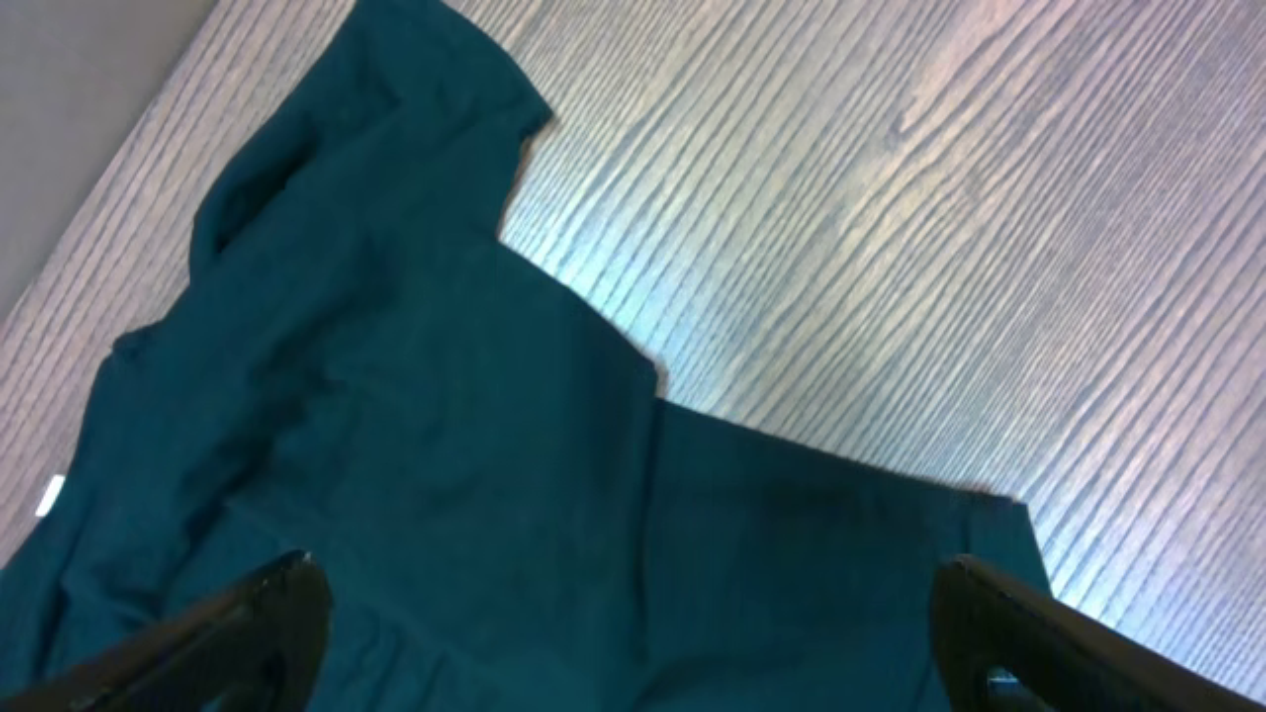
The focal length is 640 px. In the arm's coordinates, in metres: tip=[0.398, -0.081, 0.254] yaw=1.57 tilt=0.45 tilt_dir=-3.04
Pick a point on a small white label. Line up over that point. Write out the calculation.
Small white label: pixel (60, 477)
Spot straight below the gripper: (654, 427)
Error right in the image ≈ -0.355 m
Error up in the image ≈ -0.033 m
Image right, in the arm's axes = (cos(yaw), sin(yaw)) = (cos(1.57), sin(1.57)) = (0.001, 1.000)
Image up, in the arm's axes = (-sin(yaw), cos(yaw)) = (-1.000, 0.001)
Move = error right × image right + error up × image up = -0.355 × (0.001, 1.000) + (-0.033) × (-1.000, 0.001) = (0.033, -0.355) m
Goal = tip + move = (0.398, -0.081) + (0.033, -0.355) = (0.431, -0.436) m
Length of the move = √(0.033² + (-0.355)²) = 0.357 m
Already lined up (within 0.02 m)? 0.357 ≥ 0.02, so no
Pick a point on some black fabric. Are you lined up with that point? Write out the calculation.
Black fabric: pixel (380, 408)
Spot straight below the gripper: (654, 427)
Error right in the image ≈ -0.156 m
Error up in the image ≈ 0.010 m
Image right, in the arm's axes = (cos(yaw), sin(yaw)) = (cos(1.57), sin(1.57)) = (0.001, 1.000)
Image up, in the arm's axes = (-sin(yaw), cos(yaw)) = (-1.000, 0.001)
Move = error right × image right + error up × image up = -0.156 × (0.001, 1.000) + 0.010 × (-1.000, 0.001) = (-0.010, -0.156) m
Goal = tip + move = (0.398, -0.081) + (-0.010, -0.156) = (0.388, -0.237) m
Length of the move = √((-0.010)² + (-0.156)²) = 0.156 m
Lined up (within 0.02 m)? 0.156 ≥ 0.02, so no
